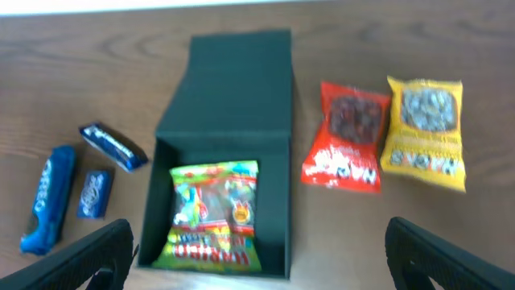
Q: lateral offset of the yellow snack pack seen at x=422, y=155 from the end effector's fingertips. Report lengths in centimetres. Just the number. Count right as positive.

24.0

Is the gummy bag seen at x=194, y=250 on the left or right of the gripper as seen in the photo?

left

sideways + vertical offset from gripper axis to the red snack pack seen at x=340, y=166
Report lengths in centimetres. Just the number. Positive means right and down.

(12.6, 12.1)

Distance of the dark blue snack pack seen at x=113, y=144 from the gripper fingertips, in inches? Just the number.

17.1

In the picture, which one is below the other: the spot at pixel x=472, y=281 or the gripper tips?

The spot at pixel x=472, y=281

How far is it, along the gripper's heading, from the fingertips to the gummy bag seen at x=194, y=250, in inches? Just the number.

7.6

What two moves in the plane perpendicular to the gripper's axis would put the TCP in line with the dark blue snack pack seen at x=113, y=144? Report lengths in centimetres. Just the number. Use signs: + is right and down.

(-24.8, 11.7)

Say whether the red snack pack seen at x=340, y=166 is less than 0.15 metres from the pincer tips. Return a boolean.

False

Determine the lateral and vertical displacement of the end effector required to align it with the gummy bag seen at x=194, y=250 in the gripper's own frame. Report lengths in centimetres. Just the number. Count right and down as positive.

(-8.5, 21.0)

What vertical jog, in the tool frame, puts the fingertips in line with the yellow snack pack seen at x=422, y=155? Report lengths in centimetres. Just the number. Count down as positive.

10.0

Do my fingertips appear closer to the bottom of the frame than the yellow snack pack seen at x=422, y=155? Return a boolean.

True

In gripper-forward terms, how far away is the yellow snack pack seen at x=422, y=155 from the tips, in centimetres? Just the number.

26.3

